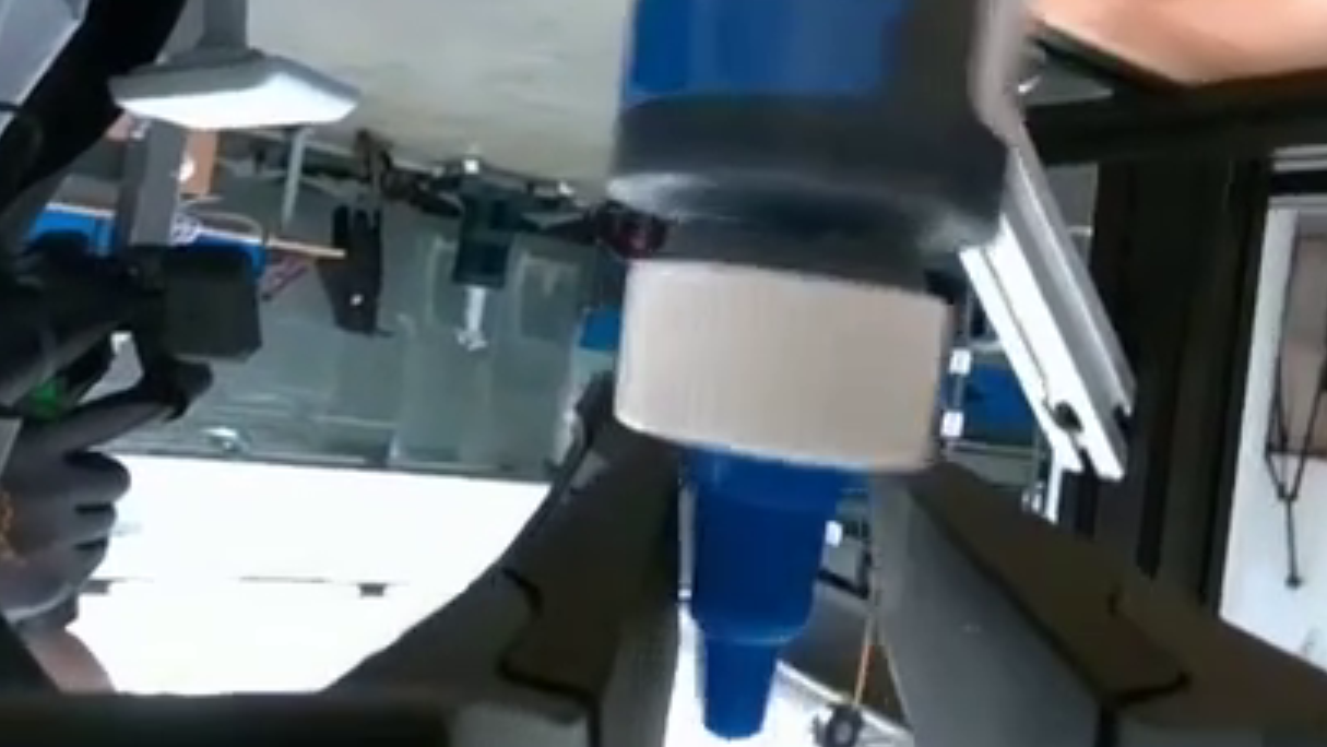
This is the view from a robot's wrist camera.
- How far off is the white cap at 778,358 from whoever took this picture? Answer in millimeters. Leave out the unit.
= 76
